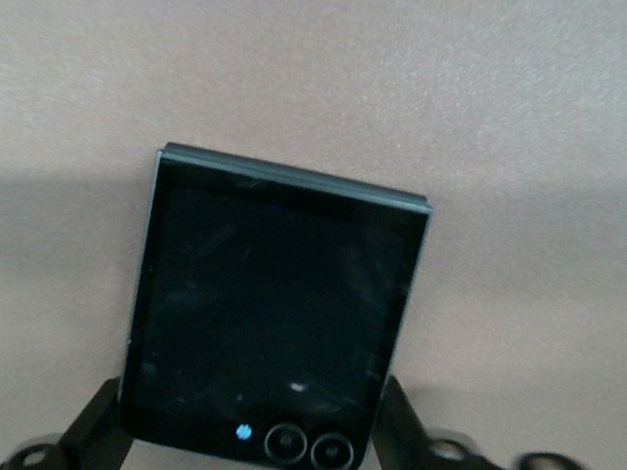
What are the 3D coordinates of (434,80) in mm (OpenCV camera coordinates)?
(33, -43, 134)

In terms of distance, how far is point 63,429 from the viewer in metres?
0.15

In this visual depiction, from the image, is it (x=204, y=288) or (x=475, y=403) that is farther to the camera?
(x=475, y=403)

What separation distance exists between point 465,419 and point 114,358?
109 millimetres

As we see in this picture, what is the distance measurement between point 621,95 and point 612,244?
4.2cm

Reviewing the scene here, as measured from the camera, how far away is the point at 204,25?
0.425 feet

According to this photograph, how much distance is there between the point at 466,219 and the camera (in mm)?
141

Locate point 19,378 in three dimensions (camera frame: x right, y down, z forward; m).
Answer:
(-0.092, 0.045, 0.146)

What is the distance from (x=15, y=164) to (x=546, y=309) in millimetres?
161

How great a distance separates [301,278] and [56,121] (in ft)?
0.27

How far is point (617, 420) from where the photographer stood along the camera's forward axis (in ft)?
0.50

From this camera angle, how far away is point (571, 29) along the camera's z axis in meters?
0.13

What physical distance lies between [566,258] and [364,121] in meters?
0.07

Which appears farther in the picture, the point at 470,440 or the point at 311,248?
the point at 470,440

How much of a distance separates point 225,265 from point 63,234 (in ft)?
0.17

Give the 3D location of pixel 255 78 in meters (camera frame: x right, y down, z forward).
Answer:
(-0.016, -0.044, 0.132)

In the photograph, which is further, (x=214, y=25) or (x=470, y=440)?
(x=470, y=440)

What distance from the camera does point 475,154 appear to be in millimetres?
138

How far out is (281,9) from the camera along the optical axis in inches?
5.10

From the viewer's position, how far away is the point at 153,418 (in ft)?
0.45

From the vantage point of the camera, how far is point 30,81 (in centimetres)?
13.1
